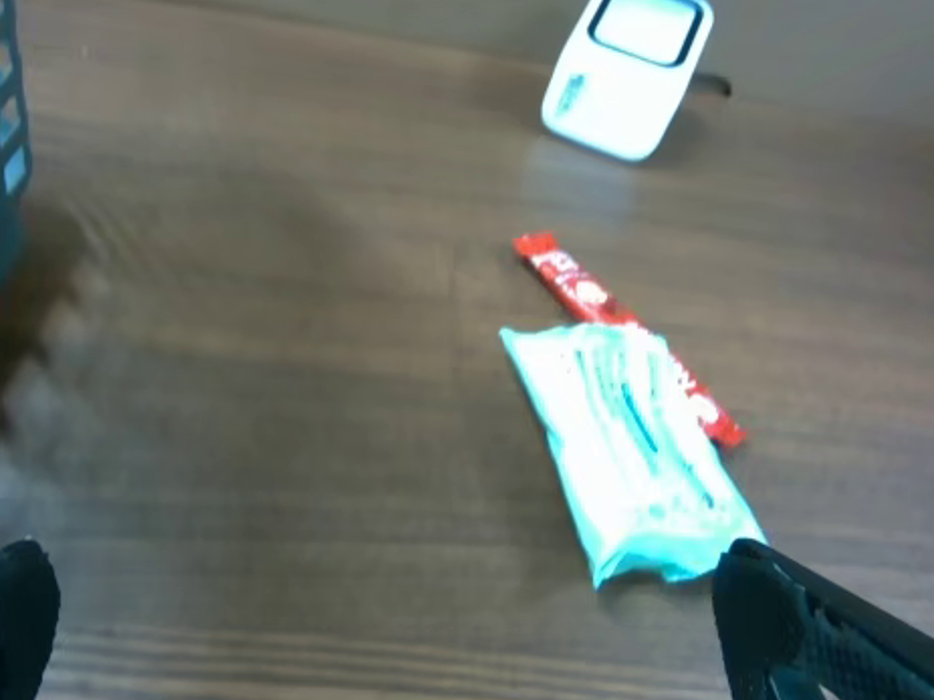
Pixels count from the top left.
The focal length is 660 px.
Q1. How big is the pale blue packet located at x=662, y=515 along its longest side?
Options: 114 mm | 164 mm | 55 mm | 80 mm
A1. 114 mm

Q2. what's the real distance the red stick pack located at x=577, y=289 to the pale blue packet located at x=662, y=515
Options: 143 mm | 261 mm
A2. 143 mm

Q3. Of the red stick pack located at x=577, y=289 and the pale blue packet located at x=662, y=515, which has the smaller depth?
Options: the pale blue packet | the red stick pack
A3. the pale blue packet

